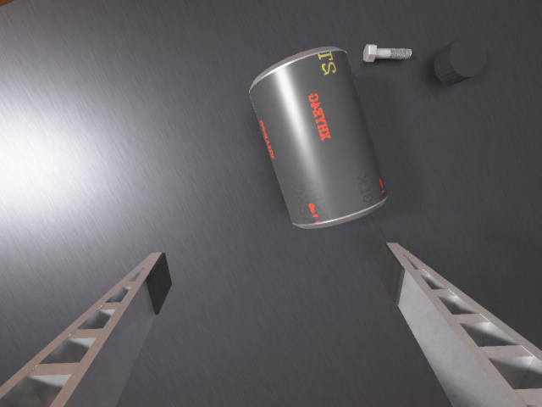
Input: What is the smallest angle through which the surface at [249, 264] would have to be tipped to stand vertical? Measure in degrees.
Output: 90
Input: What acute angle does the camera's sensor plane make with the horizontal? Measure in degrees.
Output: 8
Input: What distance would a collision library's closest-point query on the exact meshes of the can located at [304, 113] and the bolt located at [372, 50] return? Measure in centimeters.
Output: 3.9
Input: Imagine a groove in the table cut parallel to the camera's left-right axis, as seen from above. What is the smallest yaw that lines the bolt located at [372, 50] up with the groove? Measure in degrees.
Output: 1
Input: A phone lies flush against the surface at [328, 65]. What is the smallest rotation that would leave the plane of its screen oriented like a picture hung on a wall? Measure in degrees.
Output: 74
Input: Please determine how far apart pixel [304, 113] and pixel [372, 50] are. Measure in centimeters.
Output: 11.3
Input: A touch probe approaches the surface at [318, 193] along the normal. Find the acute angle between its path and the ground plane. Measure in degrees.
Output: 58
